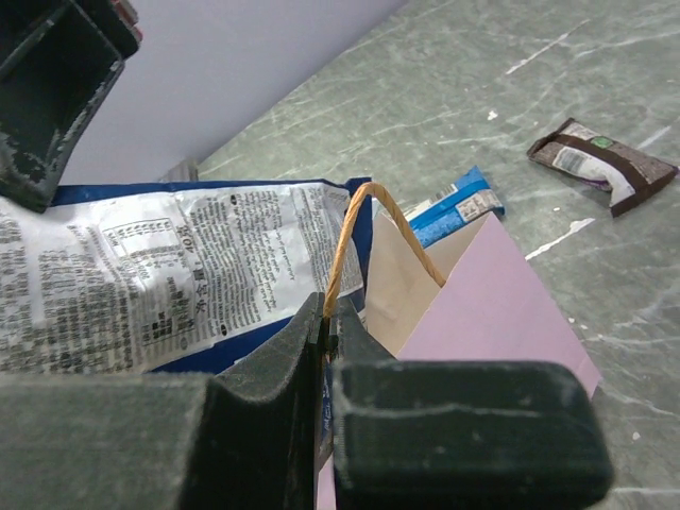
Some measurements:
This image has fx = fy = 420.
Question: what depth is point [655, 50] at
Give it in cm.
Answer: 42.3

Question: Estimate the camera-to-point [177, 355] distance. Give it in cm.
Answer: 13.1

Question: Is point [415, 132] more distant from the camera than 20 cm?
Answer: Yes

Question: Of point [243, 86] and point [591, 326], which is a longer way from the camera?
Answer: point [243, 86]

